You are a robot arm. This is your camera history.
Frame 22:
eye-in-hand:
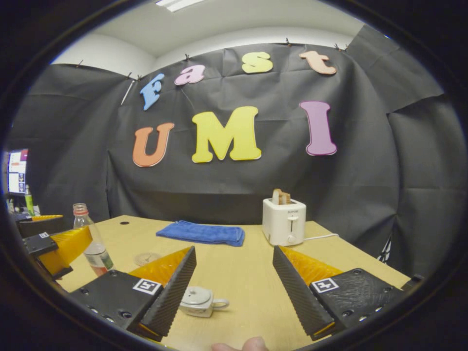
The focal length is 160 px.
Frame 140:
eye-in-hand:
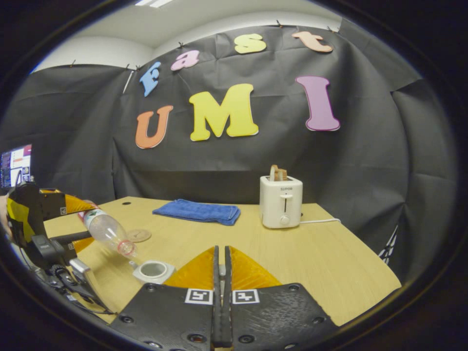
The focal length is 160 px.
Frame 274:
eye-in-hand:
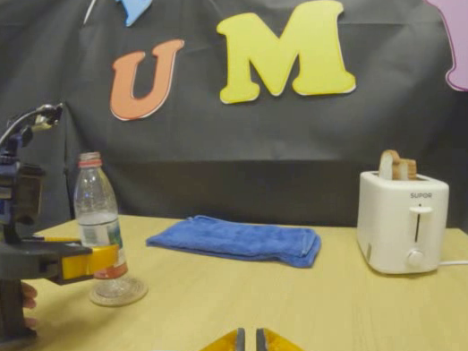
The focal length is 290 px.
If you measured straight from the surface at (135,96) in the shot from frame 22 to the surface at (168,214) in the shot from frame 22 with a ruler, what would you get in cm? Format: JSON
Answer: {"result_cm": 113.3}
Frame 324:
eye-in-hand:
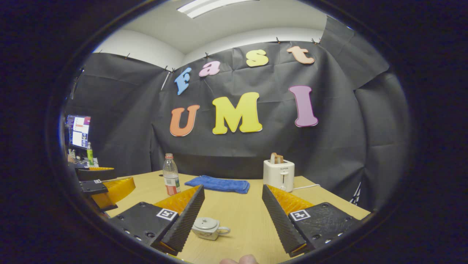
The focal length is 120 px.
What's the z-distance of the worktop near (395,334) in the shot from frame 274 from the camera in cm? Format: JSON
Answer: {"result_cm": 22.3}
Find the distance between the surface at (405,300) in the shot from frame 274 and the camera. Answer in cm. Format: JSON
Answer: {"result_cm": 28.9}
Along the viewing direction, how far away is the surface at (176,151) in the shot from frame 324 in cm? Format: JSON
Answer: {"result_cm": 86.7}
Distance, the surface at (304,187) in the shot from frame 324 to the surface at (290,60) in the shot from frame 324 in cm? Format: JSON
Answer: {"result_cm": 103.0}
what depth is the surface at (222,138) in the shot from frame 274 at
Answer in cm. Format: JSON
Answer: {"result_cm": 73.9}
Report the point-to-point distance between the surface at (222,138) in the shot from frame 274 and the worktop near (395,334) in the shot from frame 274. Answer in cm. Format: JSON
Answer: {"result_cm": 62.9}
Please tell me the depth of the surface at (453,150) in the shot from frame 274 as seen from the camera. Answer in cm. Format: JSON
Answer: {"result_cm": 47.6}
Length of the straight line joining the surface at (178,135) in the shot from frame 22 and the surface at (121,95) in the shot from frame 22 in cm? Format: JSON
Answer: {"result_cm": 92.6}
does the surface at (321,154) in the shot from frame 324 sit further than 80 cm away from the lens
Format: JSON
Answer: {"result": false}
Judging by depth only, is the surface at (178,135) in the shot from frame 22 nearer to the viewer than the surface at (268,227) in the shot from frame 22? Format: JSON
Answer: {"result": false}
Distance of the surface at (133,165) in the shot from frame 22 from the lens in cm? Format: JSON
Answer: {"result_cm": 83.7}
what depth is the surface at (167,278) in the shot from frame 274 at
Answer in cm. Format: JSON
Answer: {"result_cm": 41.6}
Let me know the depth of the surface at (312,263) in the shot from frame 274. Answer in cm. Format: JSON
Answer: {"result_cm": 44.9}
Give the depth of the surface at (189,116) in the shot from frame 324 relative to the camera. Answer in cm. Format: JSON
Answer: {"result_cm": 91.2}
